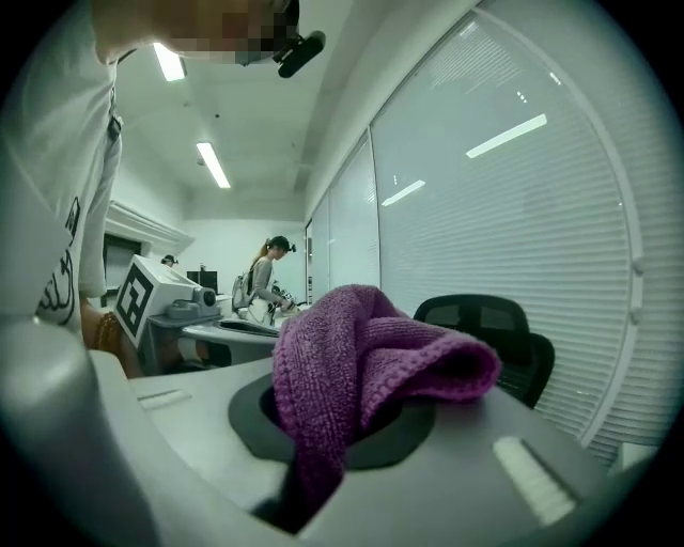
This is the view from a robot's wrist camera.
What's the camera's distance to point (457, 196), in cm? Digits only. 57.6
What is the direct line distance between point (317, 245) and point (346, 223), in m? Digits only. 1.425
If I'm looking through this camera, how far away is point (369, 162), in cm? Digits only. 124.1
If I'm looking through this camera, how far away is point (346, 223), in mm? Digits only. 1729
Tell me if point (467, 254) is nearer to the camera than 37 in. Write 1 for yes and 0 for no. 1
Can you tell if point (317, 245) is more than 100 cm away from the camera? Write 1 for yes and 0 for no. 1
